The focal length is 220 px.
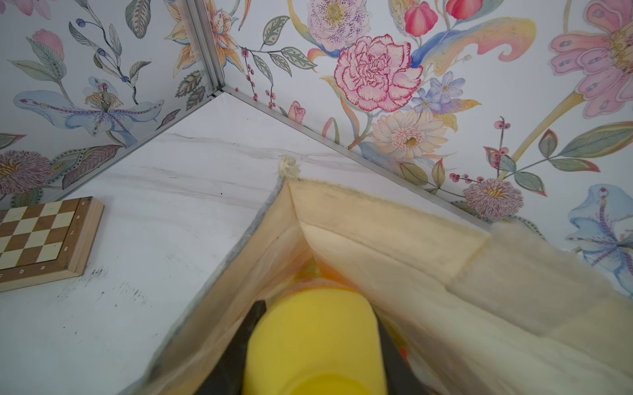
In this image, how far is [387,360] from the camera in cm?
6.3

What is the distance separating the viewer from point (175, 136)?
0.506 metres

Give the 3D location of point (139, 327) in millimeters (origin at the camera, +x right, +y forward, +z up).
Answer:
(-237, 309, -180)

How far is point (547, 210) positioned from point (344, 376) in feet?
1.671

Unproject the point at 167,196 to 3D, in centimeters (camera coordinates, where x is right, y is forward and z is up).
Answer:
(-27.1, 42.3, -1.2)

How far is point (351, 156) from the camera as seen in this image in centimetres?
51.4

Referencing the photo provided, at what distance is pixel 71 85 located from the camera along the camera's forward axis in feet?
1.332

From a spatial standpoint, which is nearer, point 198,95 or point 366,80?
point 366,80

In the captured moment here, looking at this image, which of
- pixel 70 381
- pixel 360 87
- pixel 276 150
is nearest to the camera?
pixel 70 381

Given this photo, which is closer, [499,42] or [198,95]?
[499,42]

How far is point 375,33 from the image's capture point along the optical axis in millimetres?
354

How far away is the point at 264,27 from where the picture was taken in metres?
0.458

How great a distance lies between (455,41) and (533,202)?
0.291 meters

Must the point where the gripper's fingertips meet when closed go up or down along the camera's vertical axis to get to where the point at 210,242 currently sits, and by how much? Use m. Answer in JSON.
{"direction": "down", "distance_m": 0.034}

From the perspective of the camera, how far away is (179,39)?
51.4 centimetres

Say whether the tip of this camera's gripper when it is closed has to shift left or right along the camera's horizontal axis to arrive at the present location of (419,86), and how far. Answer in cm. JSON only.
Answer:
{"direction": "right", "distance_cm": 18.2}

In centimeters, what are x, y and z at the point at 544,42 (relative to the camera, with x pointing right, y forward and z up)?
(28.1, 26.3, 16.3)

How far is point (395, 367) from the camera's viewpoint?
0.199ft

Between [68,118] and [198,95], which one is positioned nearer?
[68,118]

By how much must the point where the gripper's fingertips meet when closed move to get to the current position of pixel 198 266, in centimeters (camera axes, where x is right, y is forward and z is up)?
(-18.0, 26.2, -6.5)

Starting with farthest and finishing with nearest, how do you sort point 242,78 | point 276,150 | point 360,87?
point 242,78 → point 276,150 → point 360,87

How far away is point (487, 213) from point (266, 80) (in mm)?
557

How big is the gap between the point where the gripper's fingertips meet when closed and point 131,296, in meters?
0.366

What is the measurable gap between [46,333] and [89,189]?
8.93 inches

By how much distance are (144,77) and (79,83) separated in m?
0.113

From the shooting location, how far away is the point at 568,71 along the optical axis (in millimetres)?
266

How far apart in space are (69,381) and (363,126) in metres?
0.576
